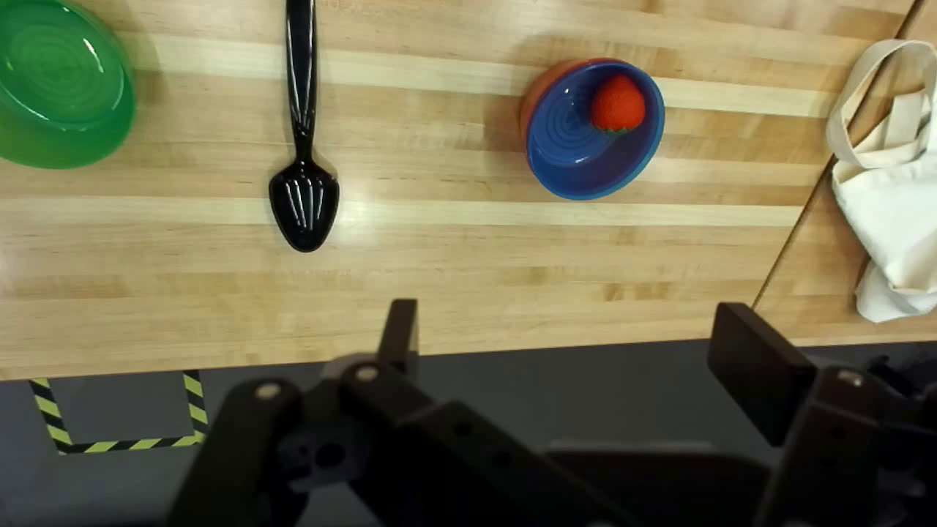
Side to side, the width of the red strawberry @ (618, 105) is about 4 cm.
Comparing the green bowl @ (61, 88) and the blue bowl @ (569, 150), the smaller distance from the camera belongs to the green bowl.
